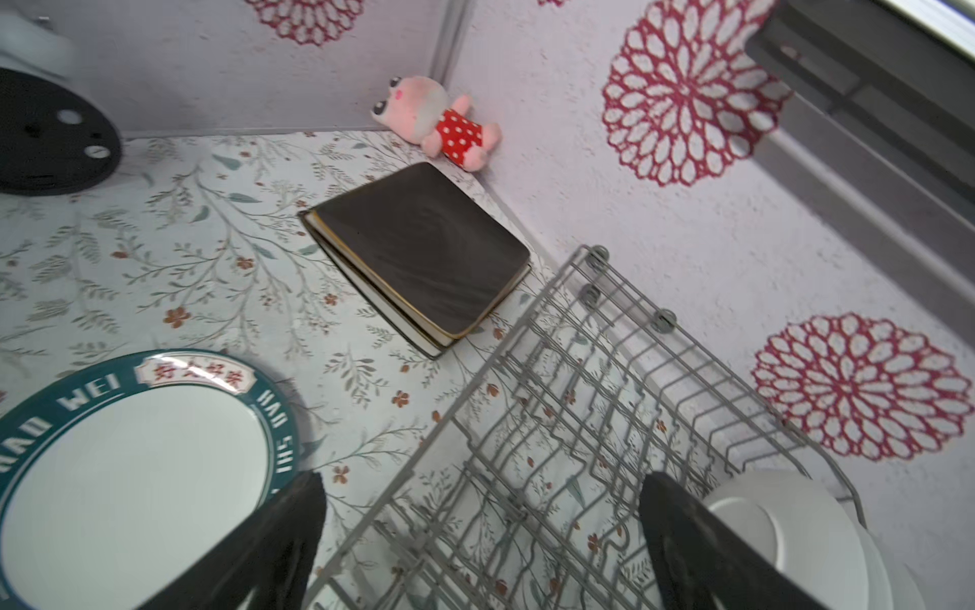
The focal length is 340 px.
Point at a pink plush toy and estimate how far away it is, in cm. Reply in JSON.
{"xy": [418, 111], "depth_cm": 55.1}
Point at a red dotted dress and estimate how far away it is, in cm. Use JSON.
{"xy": [458, 130], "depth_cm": 57.3}
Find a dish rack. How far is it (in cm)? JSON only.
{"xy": [499, 524], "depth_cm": 31.1}
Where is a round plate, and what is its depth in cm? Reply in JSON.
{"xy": [147, 450], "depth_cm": 24.0}
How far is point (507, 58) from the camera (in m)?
0.56
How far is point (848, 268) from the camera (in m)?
0.36
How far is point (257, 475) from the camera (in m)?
0.26
